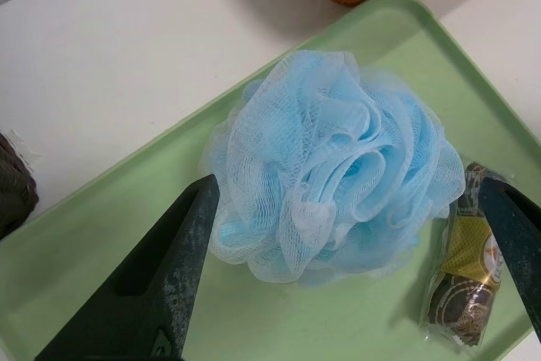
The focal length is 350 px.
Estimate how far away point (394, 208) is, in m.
0.16
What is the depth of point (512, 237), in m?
0.10
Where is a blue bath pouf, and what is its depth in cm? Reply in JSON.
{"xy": [329, 163], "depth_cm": 14.5}
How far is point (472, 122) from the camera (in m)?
0.27
